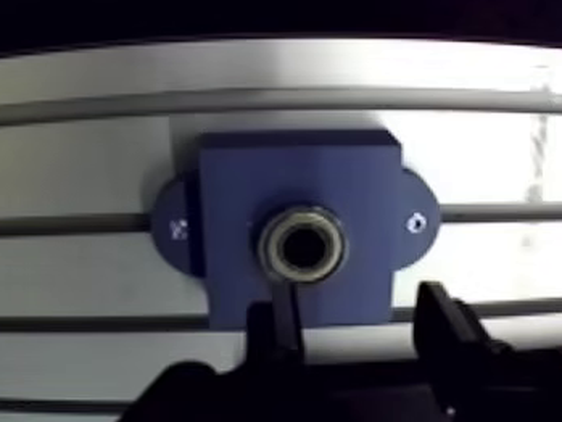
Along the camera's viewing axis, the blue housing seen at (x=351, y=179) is 0.227 m out.
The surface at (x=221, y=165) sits 0.223 m from the camera.
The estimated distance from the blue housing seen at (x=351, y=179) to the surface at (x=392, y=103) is 0.042 m.
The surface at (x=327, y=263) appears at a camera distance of 0.232 m.
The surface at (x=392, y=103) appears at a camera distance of 0.246 m.
